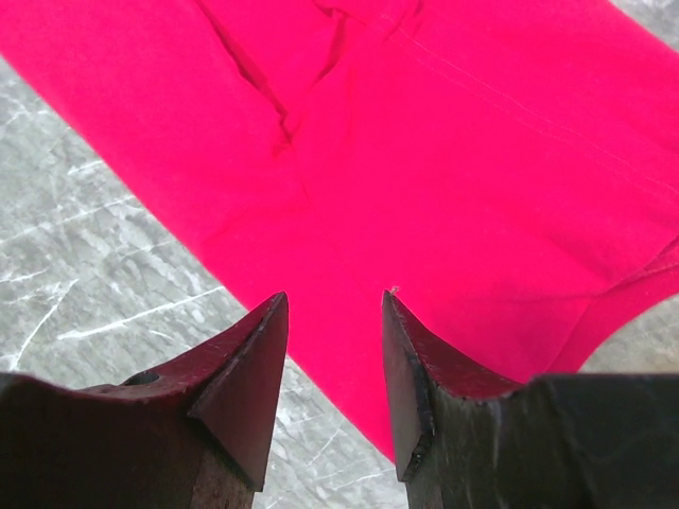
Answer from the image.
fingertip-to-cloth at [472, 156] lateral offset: right: 70 millimetres
